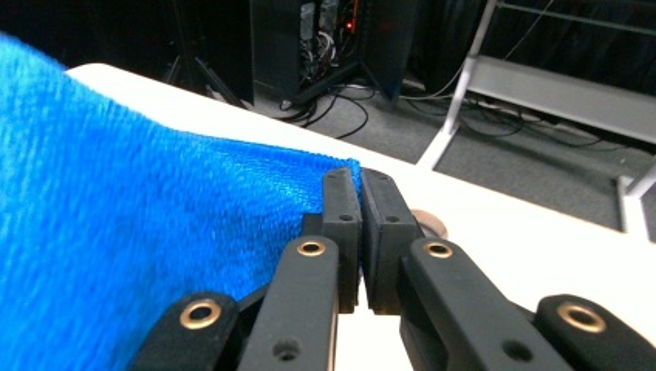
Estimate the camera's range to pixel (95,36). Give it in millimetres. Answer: 1152 mm
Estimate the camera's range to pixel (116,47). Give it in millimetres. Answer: 1222 mm
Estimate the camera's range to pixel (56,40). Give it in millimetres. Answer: 1067 mm
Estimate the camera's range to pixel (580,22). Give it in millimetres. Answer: 1378 mm
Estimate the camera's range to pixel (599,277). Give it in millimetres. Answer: 262 mm
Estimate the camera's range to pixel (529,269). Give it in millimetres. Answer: 265 mm
